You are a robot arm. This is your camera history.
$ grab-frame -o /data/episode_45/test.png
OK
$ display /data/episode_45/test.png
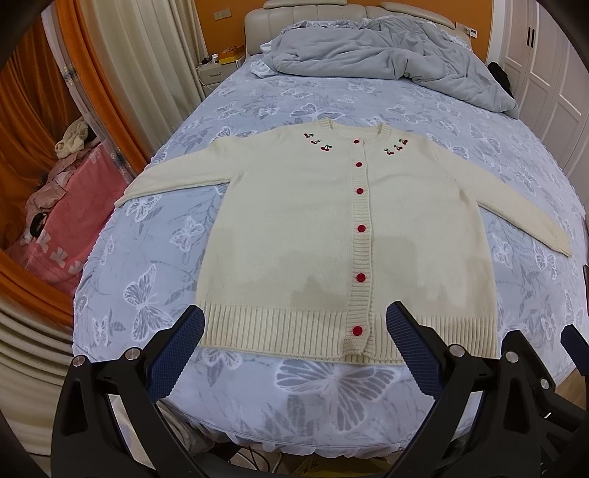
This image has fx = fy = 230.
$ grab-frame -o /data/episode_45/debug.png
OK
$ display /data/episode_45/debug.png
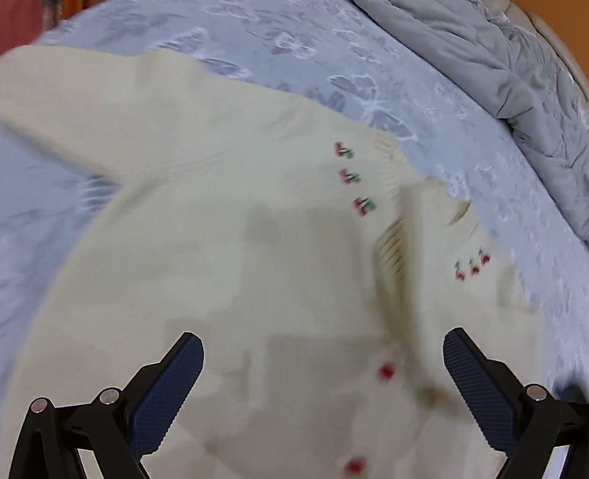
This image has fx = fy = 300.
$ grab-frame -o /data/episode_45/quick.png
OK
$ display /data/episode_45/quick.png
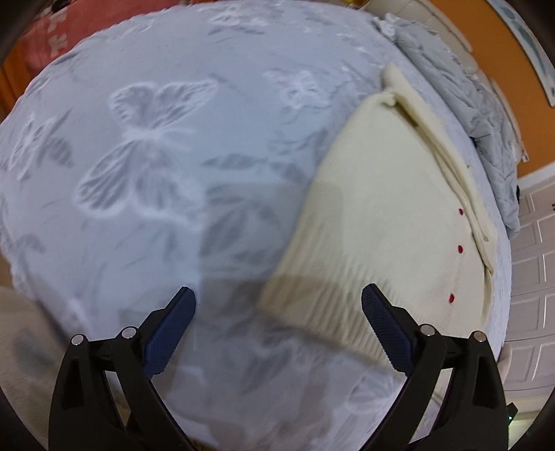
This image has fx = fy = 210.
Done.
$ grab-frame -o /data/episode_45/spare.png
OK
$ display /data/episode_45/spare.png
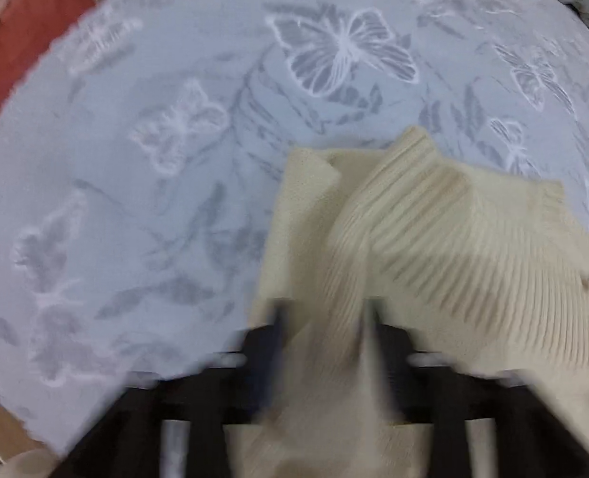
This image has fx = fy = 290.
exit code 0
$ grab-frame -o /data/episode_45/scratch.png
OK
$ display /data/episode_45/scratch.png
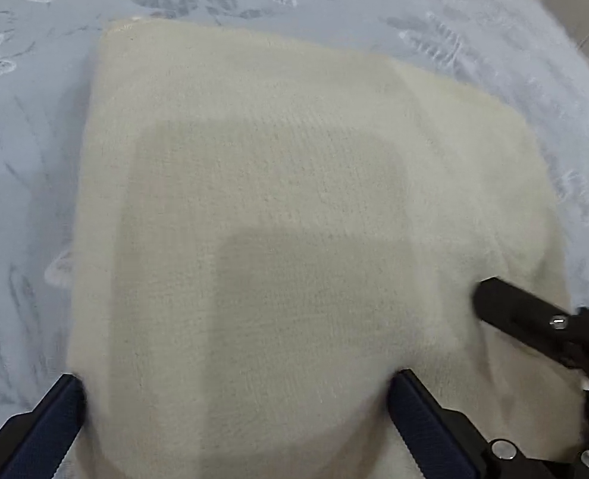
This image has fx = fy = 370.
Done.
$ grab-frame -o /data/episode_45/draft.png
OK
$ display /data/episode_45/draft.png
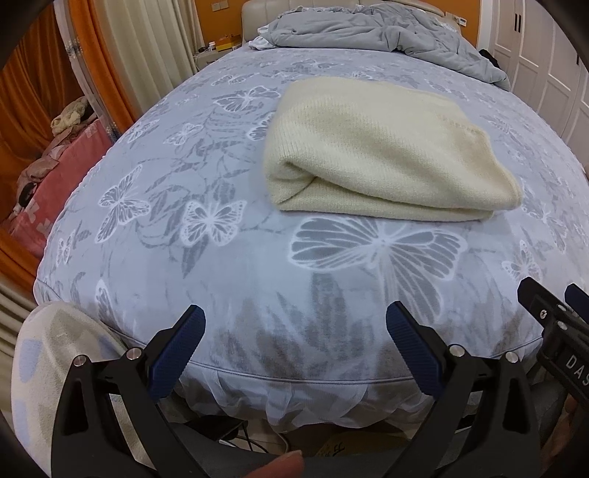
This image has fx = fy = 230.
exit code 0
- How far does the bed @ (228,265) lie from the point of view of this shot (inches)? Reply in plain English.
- Seen from the camera, the bed @ (228,265) lies at a depth of 6.0 inches.
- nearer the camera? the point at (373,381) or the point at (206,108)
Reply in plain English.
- Between the point at (373,381) and the point at (206,108), the one more in the foreground is the point at (373,381).
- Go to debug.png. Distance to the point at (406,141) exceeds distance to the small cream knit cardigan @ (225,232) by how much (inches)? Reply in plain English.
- With the small cream knit cardigan @ (225,232) set to zero depth, the point at (406,141) sits at 6.1 inches.
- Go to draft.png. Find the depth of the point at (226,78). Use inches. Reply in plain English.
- In camera coordinates, the point at (226,78) has a depth of 18.6 inches.
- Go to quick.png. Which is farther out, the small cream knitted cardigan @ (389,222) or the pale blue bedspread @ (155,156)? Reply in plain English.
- Of the small cream knitted cardigan @ (389,222) and the pale blue bedspread @ (155,156), the one sitting further away is the small cream knitted cardigan.
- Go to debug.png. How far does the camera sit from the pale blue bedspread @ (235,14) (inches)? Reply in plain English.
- The distance between the lens and the pale blue bedspread @ (235,14) is 14.2 inches.
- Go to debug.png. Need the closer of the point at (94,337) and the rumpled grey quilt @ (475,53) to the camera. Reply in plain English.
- Comparing the point at (94,337) and the rumpled grey quilt @ (475,53), the smaller distance from the camera belongs to the point at (94,337).
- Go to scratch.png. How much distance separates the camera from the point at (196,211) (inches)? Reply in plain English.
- Relative to the camera, the point at (196,211) sits at a depth of 4.5 inches.
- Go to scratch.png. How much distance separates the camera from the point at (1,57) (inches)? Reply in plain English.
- The photo places the point at (1,57) at a depth of 7.0 inches.
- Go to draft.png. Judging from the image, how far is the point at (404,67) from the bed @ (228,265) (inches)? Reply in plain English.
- Going straight from the point at (404,67) to the bed @ (228,265) covers 29.2 inches.
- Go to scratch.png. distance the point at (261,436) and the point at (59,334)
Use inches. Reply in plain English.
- The distance separating the point at (261,436) and the point at (59,334) is roughly 4.0 inches.
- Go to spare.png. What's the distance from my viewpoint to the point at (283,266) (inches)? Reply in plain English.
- Looking through the camera, the point at (283,266) is about 5.2 inches away.
